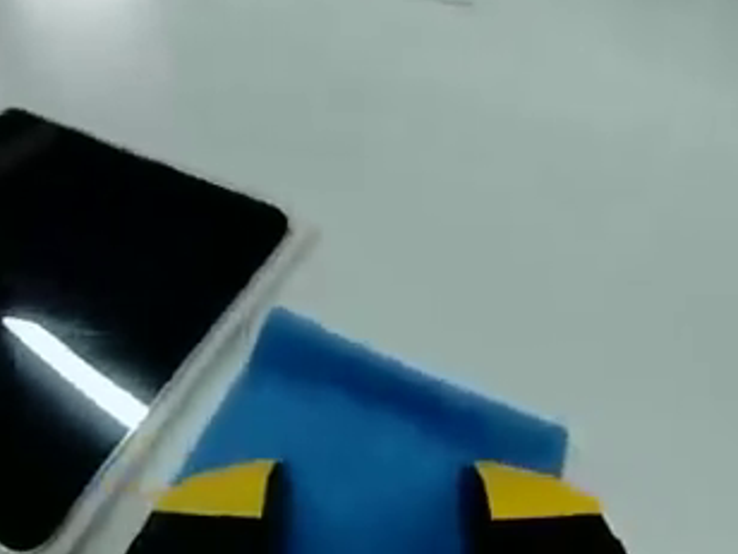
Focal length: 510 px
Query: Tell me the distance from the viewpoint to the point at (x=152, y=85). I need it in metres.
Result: 0.269
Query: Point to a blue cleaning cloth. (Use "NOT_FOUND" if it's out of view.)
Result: (x=363, y=528)
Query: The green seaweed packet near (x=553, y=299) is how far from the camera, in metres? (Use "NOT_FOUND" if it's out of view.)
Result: NOT_FOUND
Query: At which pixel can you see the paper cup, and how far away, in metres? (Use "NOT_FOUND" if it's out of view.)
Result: NOT_FOUND
